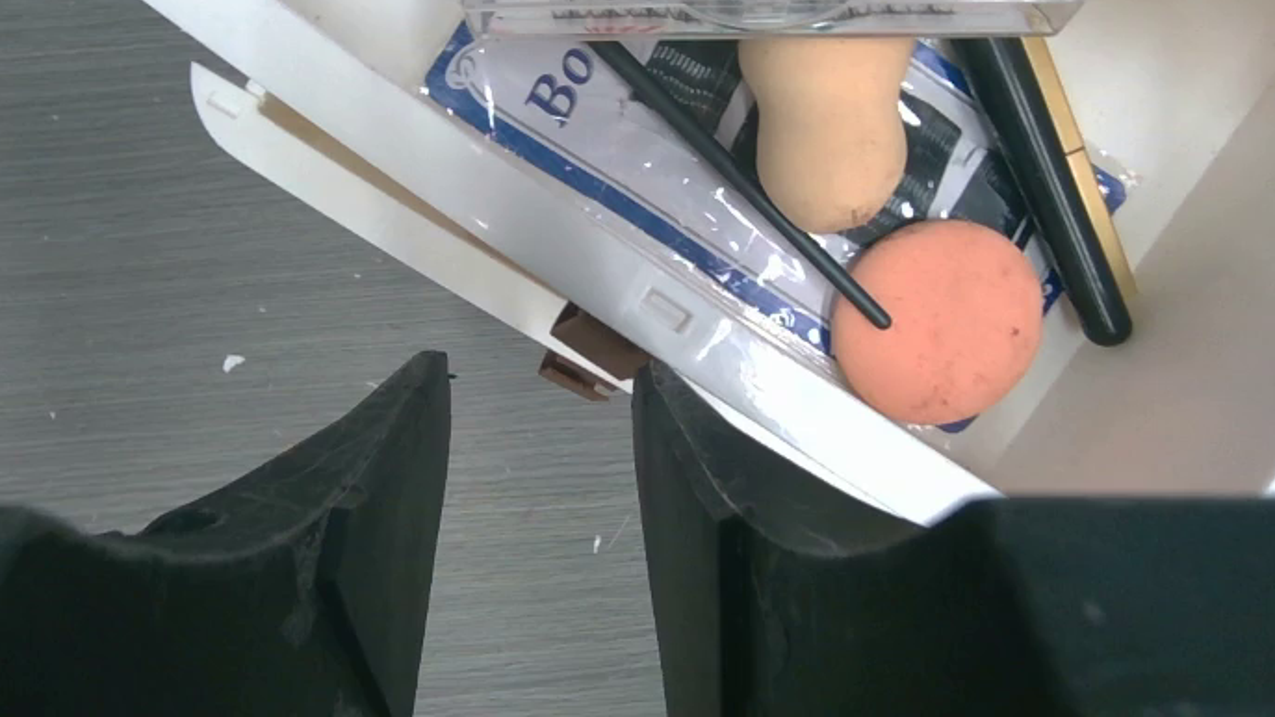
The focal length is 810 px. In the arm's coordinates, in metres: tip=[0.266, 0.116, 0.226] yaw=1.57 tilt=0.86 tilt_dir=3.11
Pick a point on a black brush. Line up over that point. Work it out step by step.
Black brush: pixel (682, 127)
Spot straight below the gripper: (533, 345)
Gap right in the image ≈ 0.035 m
Gap up in the image ≈ 0.053 m
Image right, in the arm's axes = (cos(yaw), sin(yaw)) = (cos(1.57), sin(1.57)) = (0.001, 1.000)
Image up, in the arm's axes = (-sin(yaw), cos(yaw)) = (-1.000, 0.001)
Move = gap right * image right + gap up * image up = 0.035 * (0.001, 1.000) + 0.053 * (-1.000, 0.001) = (-0.053, 0.035) m
New position = tip + move = (0.266, 0.116) + (-0.053, 0.035) = (0.213, 0.151) m
Distance to move = sqrt((-0.053)^2 + 0.035^2) = 0.064 m
Lined up to begin with (within 0.02 m)? 0.064 >= 0.02, so no
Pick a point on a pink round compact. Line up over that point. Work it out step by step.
Pink round compact: pixel (932, 368)
Spot straight below the gripper: (533, 345)
Gap right in the image ≈ 0.095 m
Gap up in the image ≈ -0.004 m
Image right, in the arm's axes = (cos(yaw), sin(yaw)) = (cos(1.57), sin(1.57)) = (0.001, 1.000)
Image up, in the arm's axes = (-sin(yaw), cos(yaw)) = (-1.000, 0.001)
Move = gap right * image right + gap up * image up = 0.095 * (0.001, 1.000) + (-0.004) * (-1.000, 0.001) = (0.004, 0.095) m
New position = tip + move = (0.266, 0.116) + (0.004, 0.095) = (0.270, 0.211) m
Distance to move = sqrt(0.004^2 + 0.095^2) = 0.095 m
Lined up to begin with (within 0.02 m)? 0.095 >= 0.02, so no
